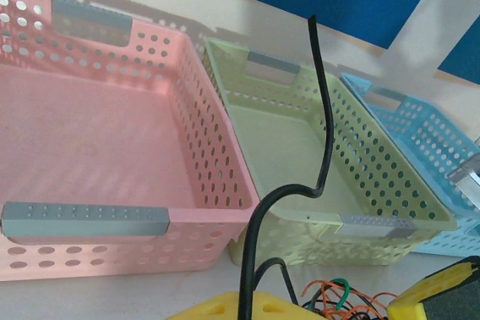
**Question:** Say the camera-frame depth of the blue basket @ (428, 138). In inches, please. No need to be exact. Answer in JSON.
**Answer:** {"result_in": 23}

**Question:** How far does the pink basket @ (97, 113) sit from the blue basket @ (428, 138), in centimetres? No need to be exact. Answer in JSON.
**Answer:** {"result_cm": 53}

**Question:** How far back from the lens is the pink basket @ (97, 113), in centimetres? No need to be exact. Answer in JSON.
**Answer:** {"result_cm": 36}

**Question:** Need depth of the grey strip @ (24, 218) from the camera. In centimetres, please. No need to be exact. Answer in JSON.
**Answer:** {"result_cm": 15}

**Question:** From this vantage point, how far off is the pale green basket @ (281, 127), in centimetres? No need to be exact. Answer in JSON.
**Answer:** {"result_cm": 49}

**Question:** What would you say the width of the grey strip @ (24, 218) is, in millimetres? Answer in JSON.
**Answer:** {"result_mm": 16}

